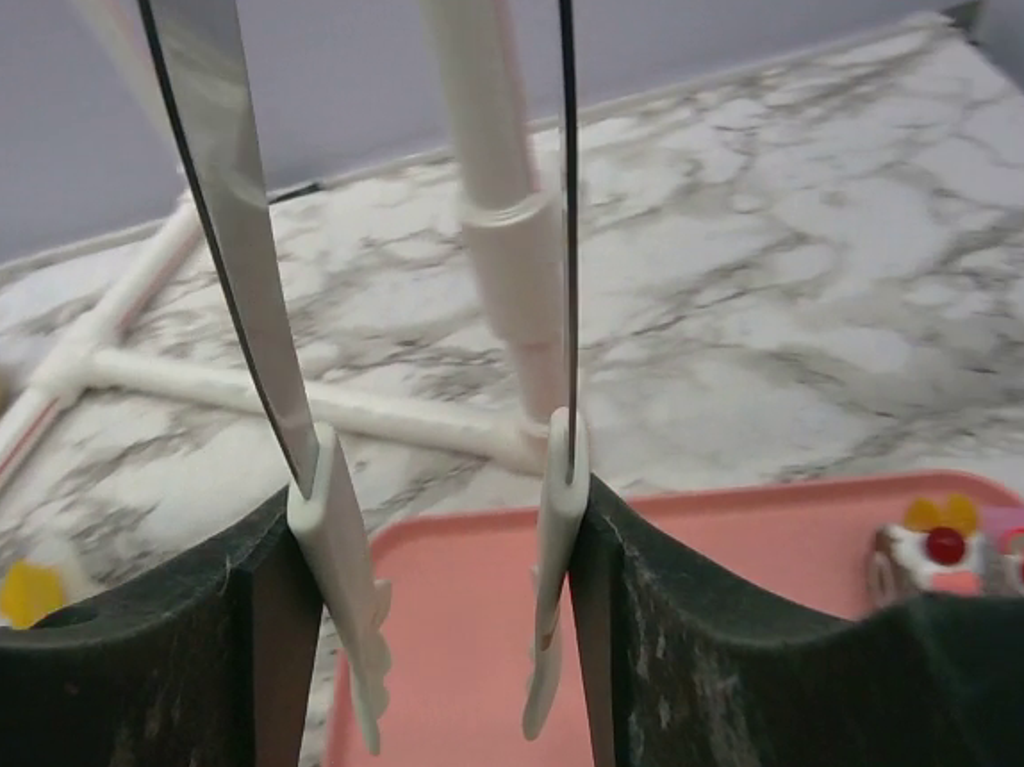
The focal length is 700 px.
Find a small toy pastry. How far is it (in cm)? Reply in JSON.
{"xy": [930, 552], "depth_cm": 24.8}
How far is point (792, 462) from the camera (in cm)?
34.1
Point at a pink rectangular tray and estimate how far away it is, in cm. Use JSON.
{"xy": [459, 760], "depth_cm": 29.4}
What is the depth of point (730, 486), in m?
0.341
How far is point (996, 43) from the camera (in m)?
0.527
